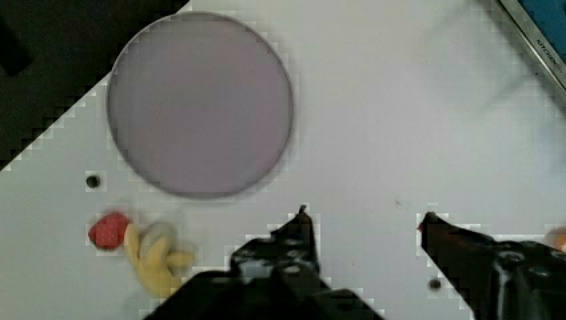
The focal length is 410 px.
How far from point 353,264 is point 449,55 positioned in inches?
12.50

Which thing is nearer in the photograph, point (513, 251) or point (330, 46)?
point (513, 251)

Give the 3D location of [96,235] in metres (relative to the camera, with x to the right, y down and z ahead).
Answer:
(-0.253, 0.105, 0.544)

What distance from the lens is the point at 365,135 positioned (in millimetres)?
565

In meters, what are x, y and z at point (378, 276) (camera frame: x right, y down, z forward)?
(0.121, 0.164, 0.559)

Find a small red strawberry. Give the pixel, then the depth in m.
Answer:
(106, 231), 0.545 m

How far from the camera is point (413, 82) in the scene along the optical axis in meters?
0.569

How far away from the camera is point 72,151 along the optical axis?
0.552m

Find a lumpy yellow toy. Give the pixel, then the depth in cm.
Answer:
[156,256], 53.4 cm

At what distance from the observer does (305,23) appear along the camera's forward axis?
1.843ft

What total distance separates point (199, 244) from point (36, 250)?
0.214 metres

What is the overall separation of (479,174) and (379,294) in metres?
0.214

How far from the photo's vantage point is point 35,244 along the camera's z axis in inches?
21.57

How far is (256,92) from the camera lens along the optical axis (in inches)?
21.51

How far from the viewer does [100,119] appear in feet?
1.818

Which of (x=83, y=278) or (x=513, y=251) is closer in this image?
(x=513, y=251)

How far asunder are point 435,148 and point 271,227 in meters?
0.249

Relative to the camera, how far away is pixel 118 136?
0.533 meters
